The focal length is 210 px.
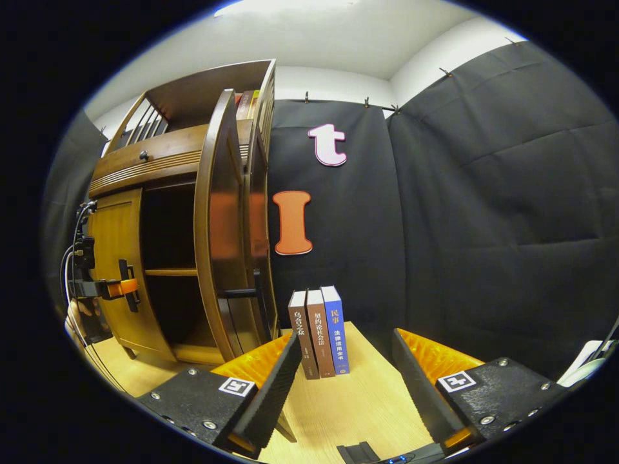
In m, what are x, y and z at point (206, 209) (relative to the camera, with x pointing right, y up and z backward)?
(-0.074, 0.018, -0.134)

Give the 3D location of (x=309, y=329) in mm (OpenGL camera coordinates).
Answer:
(-6, -273, -459)

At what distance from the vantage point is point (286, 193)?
37.63 inches

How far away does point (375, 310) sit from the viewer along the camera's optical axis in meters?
0.915

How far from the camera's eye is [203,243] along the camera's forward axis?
132 millimetres

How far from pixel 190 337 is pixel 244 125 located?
731 millimetres

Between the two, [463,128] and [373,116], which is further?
[373,116]

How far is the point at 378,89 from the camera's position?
1.696 metres

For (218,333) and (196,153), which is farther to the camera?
(196,153)

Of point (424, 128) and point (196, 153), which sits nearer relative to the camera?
point (196, 153)

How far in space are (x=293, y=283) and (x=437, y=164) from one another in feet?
2.993

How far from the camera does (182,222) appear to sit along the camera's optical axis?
2.454 feet

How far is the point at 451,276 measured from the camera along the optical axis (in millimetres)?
671

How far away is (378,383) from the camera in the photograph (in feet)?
1.238

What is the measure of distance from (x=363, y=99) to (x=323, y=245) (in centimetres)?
118.6

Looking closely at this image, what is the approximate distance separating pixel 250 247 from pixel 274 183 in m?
0.616

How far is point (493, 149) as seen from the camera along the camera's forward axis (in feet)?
1.465
